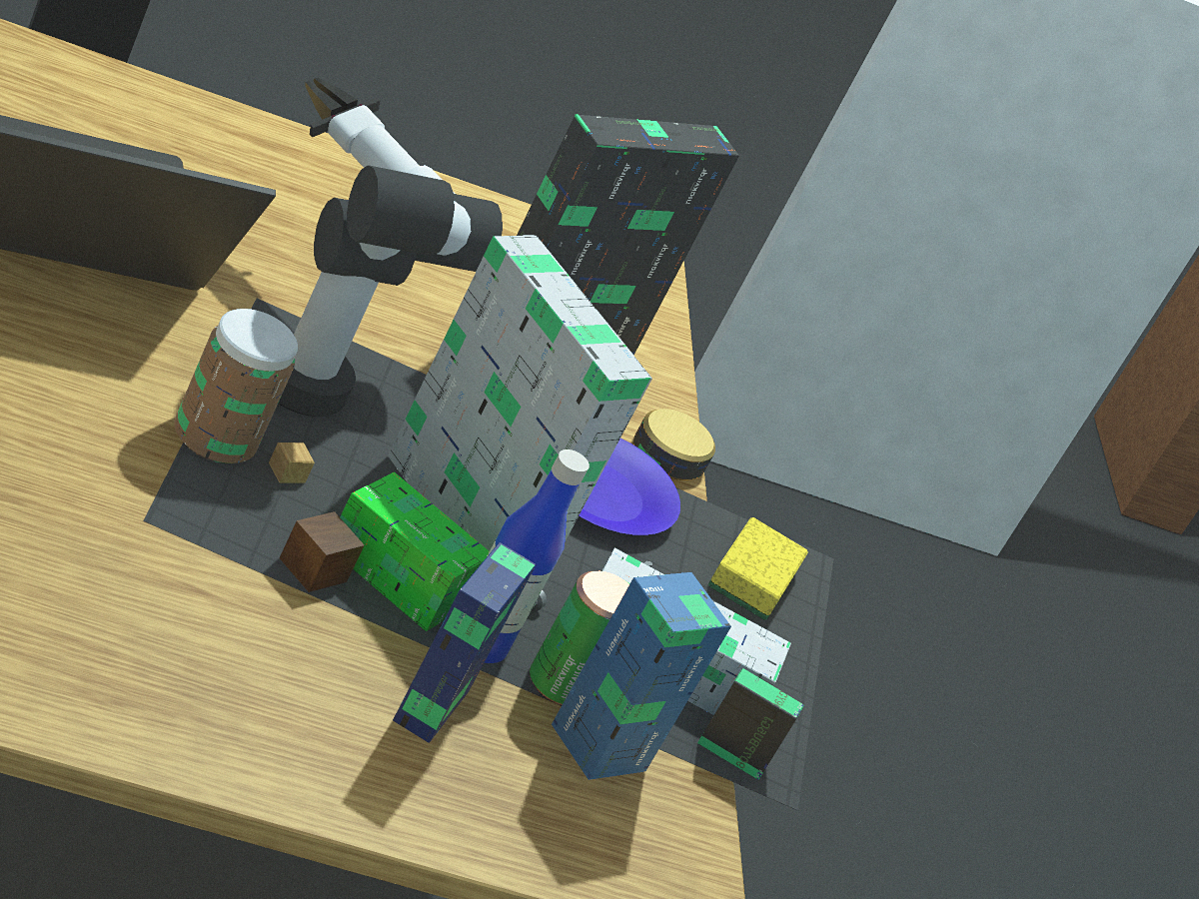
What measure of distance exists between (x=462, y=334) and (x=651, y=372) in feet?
1.57

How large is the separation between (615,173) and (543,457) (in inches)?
16.13

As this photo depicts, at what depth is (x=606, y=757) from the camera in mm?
2654

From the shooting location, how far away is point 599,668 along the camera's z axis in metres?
2.65

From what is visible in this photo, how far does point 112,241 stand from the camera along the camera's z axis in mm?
2918

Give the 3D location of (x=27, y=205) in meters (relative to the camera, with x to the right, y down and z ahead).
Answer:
(-0.562, -0.240, 2.851)

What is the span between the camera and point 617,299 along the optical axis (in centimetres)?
315.5

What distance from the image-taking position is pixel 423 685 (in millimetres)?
2589

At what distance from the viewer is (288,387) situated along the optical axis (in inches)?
114.22

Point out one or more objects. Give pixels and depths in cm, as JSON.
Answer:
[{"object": "jar", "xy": [236, 386], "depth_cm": 274.4}]

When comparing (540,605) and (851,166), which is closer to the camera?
(540,605)

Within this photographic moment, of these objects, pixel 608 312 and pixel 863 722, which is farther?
pixel 863 722

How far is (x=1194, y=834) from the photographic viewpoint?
4235 millimetres

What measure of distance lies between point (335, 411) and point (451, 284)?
340 mm

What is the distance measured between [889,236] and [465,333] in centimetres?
153.2

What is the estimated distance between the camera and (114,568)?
2623 mm

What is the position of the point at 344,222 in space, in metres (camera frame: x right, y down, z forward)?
(-0.247, -0.220, 2.806)

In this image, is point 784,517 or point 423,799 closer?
point 423,799
